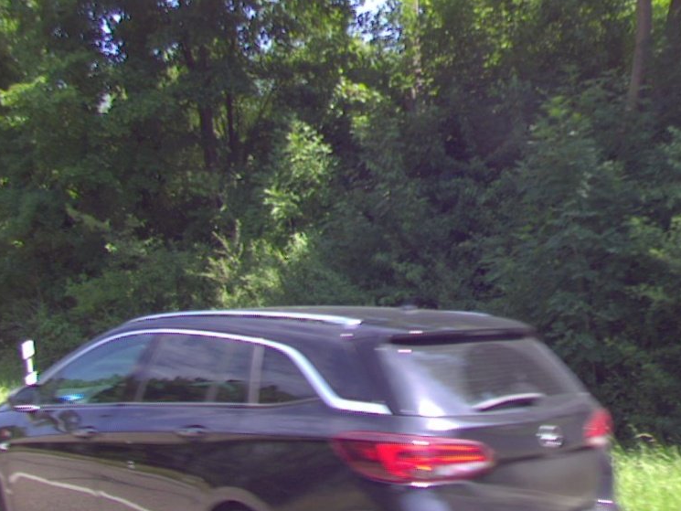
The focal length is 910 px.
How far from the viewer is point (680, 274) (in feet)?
30.4

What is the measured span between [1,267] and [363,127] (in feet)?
39.9

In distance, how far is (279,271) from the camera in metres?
15.1

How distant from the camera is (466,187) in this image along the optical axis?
14961 mm

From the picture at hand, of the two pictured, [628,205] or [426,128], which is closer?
[628,205]

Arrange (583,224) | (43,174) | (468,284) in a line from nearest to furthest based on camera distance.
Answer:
(583,224)
(468,284)
(43,174)

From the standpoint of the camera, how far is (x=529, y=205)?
11.5m

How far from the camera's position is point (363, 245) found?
16028 mm

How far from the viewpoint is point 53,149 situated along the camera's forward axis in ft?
71.4

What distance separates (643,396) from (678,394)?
0.36ft

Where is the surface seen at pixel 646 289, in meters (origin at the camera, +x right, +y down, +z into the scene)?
(3.36, 0.36, 9.68)

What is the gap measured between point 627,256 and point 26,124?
17.6m

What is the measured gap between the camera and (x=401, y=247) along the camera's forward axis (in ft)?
48.4

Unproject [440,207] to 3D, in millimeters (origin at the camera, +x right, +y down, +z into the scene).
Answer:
(1743, -801, 15580)

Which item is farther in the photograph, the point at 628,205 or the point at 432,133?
the point at 432,133

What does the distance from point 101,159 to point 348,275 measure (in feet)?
26.1

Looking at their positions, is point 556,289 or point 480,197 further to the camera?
point 480,197

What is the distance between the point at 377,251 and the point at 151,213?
35.7 ft

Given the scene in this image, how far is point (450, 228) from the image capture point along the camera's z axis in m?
14.1

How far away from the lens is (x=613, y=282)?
9879 mm

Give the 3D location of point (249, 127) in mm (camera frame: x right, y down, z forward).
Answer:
(-2655, -3693, 27945)

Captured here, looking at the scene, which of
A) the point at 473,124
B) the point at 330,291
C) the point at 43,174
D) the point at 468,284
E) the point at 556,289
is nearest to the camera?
the point at 556,289

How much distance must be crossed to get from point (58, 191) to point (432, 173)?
33.6 ft
